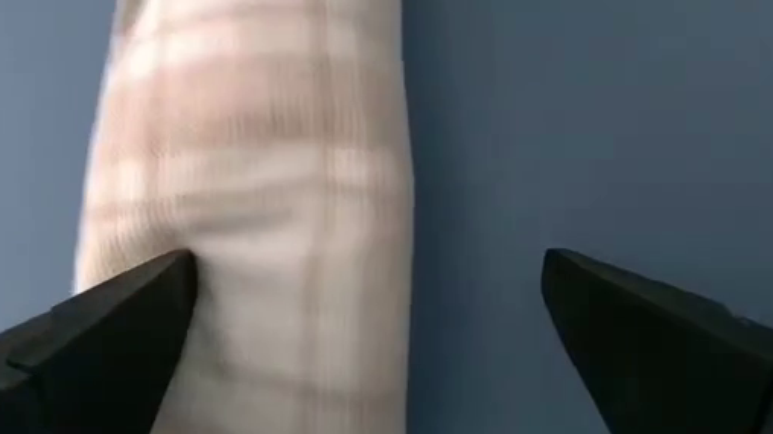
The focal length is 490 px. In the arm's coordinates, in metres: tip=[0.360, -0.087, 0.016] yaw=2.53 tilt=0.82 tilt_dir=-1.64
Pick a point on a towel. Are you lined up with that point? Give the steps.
Towel: at (253, 204)
Where the gripper would land if lowered vertically: (370, 280)
Gap right in the picture ~ -0.020 m
Gap up in the picture ~ 0.016 m
Picture right, in the arm's axes = (cos(yaw), sin(yaw)) = (cos(2.53), sin(2.53)) = (-0.819, 0.574)
Picture up, in the arm's axes = (-sin(yaw), cos(yaw)) = (-0.574, -0.819)
Move = gap right * picture right + gap up * picture up = -0.020 * (-0.819, 0.574) + 0.016 * (-0.574, -0.819) = (0.007, -0.025) m
New position = tip + move = (0.360, -0.087) + (0.007, -0.025) = (0.367, -0.112) m
Length of the move = sqrt(0.007**2 + (-0.025)**2) = 0.026 m
Lined up (within 0.02 m)? 0.026 >= 0.02, so no
